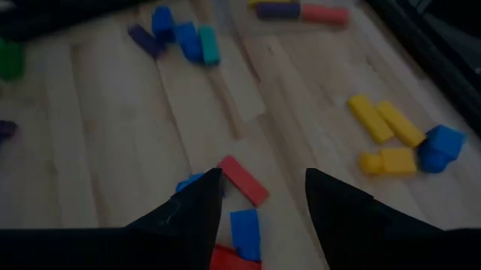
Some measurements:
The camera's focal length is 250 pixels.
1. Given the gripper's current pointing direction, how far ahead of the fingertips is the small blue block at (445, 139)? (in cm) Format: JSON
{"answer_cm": 19.0}
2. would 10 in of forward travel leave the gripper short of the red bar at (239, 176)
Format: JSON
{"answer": false}
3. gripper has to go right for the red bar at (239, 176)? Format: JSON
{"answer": false}
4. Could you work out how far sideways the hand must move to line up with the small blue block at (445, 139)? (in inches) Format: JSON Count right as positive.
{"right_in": 9.7}
